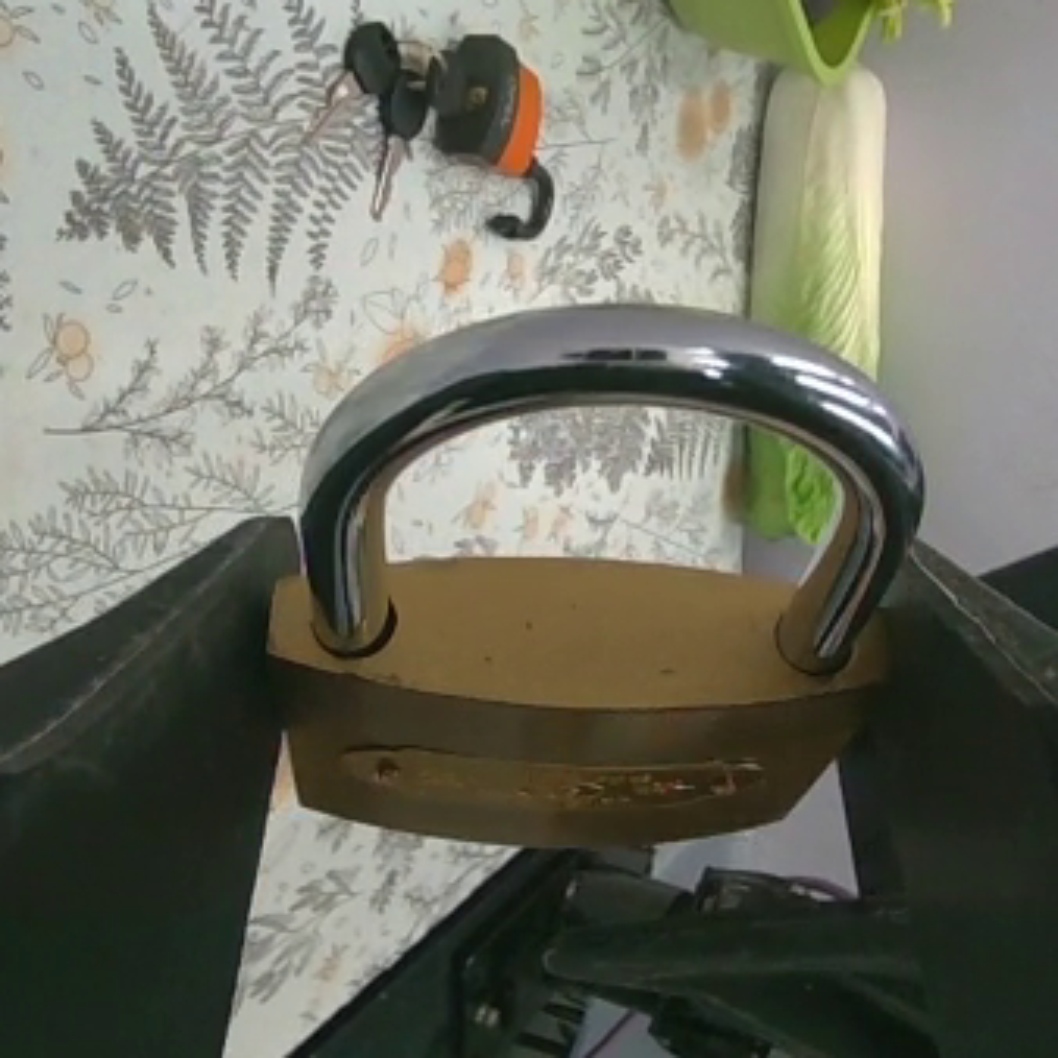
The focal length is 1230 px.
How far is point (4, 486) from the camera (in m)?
0.311
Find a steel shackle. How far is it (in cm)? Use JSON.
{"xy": [580, 355], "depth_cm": 9.1}
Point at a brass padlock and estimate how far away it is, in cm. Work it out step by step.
Pixel: (489, 699)
Endpoints: (302, 529), (876, 625)
Apparent span = √((876 − 302)² + (625 − 529)²) = 582 px
True span ≈ 6.0 cm
Depth = focal length × true span ÷ apparent span = 1230 × 6.0 ÷ 582 = 12.7 cm
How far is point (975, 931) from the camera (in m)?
0.106
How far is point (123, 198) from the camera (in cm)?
33.5
